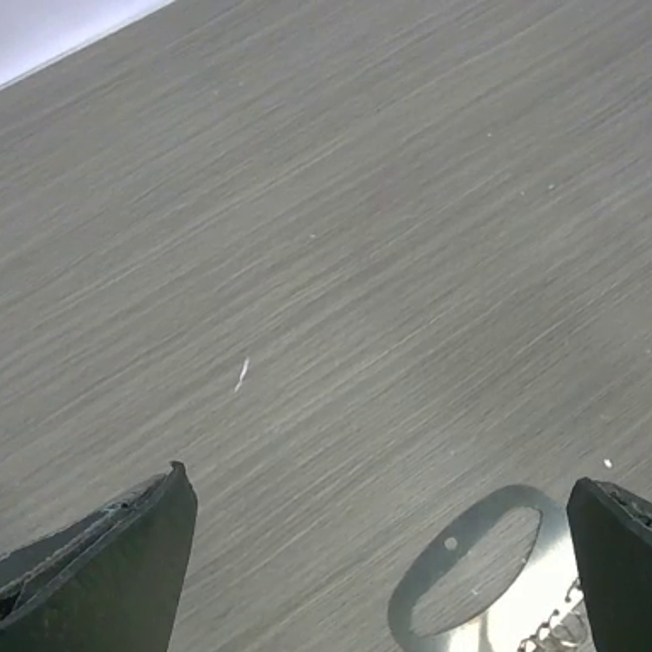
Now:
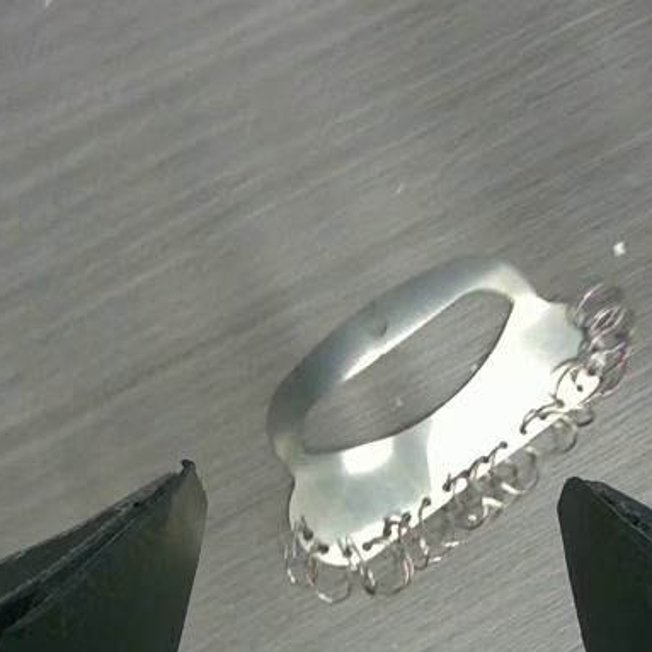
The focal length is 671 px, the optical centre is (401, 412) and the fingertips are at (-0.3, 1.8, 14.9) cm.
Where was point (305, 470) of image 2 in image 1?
[417, 650]
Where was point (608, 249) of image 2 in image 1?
[600, 464]
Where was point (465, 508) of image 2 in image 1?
out of view
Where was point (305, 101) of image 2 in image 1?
[386, 412]
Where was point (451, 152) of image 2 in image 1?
[481, 424]
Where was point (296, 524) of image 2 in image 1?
out of view
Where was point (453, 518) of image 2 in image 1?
out of view
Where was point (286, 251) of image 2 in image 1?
[386, 503]
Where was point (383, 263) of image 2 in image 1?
[449, 500]
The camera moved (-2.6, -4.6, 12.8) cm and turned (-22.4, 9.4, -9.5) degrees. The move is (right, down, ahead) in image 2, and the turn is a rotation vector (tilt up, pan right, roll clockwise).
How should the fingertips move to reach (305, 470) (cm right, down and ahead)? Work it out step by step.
Match in image 1: (417, 650)
Lens distortion: small
Without the rotation = (417, 650) rotated by (22.4, -9.4, 9.5) degrees = (291, 371)
Disparity in y = 371 − 470 = -99 px
Pixels from centre = 371 − 412 = -41 px
Depth = (focal length × move down − pixels from centre × move ahead) ÷ disparity = (671 × (-4.6) − (-41) × 12.8) ÷ (-99) = (-3086.6 − (-524.8)) ÷ (-99) = -2561.8 ÷ (-99) = 25.9 cm
Right of the camera = (x − centre x) × depth ÷ focal length = (305 − 401) × 25.9 ÷ 671 = -3.7 cm
Down from the camera = (y − centre y) × depth ÷ focal length = (470 − 412) × 25.9 ÷ 671 = 2.2 cm
Offset = (right, down, depth) − fingertips = (-3.7, 2.2, 25.9) − (-0.3, 1.8, 14.9) = (-3.4, 0.4, 11.0) cm
Would closing now pinch that exact spot? no
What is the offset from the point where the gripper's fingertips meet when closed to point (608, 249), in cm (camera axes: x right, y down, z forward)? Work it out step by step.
Match in image 1: (600, 464)
Lens distortion: small
Without the rotation = (600, 464) rotated by (22.4, -9.4, 9.5) degrees = (500, 222)
Disparity in x = 500 − 608 = -108 px
Pixels from centre = 500 − 401 = 99 px
Depth = (focal length × move right − pixels from centre × move ahead) ÷ disparity = (671 × (-2.6) − 99 × 12.8) ÷ (-108) = (-1744.6 − 1267.2) ÷ (-108) = -3011.8 ÷ (-108) = 27.9 cm
Right of the camera = (x − centre x) × depth ÷ focal length = (608 − 401) × 27.9 ÷ 671 = 8.6 cm
Down from the camera = (y − centre y) × depth ÷ focal length = (249 − 412) × 27.9 ÷ 671 = -6.8 cm
Offset = (right, down, depth) − fingertips = (8.6, -6.8, 27.9) − (-0.3, 1.8, 14.9) = (8.9, -8.6, 13.0) cm
Would closing now pinch that exact spot? no
